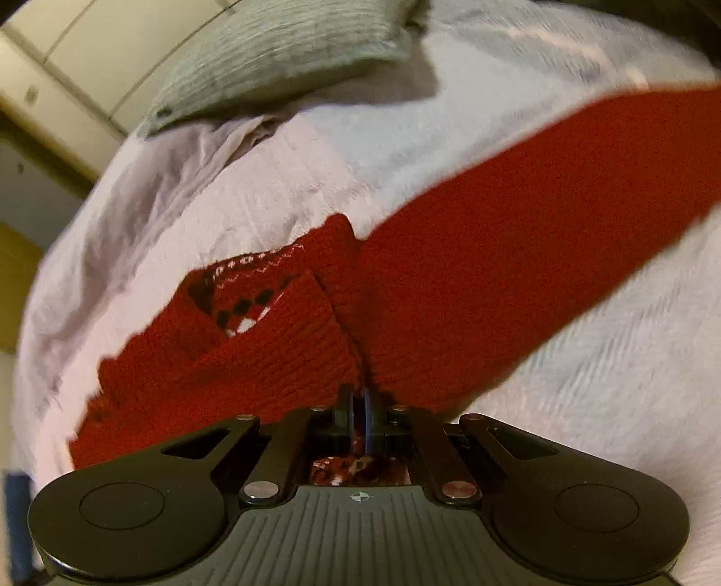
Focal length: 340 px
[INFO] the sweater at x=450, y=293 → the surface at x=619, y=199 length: 11.3 cm
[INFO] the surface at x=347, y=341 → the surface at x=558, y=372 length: 10.8 cm
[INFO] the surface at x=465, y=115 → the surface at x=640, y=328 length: 20.5 cm
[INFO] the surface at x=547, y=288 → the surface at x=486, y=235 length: 4.6 cm
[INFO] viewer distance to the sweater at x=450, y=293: 16.9 cm
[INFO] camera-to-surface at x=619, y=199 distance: 13.5 cm
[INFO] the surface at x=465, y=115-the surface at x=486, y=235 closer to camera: the surface at x=486, y=235
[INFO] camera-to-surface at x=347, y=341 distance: 18.0 cm
